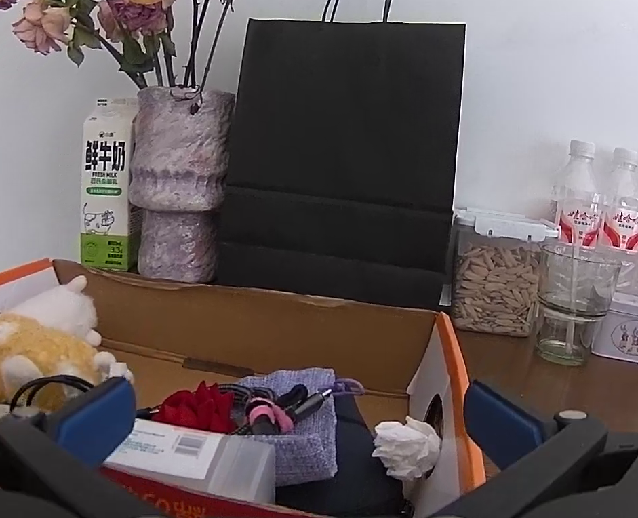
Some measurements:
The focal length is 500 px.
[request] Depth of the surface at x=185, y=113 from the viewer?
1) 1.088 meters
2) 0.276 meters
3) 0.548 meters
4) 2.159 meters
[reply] 3) 0.548 meters
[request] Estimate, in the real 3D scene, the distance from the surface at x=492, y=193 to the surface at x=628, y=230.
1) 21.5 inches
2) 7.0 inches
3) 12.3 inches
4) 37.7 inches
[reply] 2) 7.0 inches
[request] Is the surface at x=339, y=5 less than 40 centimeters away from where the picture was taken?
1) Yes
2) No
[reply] 2) No
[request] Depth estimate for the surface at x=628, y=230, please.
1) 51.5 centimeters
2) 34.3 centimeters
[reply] 1) 51.5 centimeters
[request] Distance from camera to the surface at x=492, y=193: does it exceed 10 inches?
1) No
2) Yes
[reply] 2) Yes
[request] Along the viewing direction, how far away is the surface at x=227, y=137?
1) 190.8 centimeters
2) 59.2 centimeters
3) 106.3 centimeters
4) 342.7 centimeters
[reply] 2) 59.2 centimeters
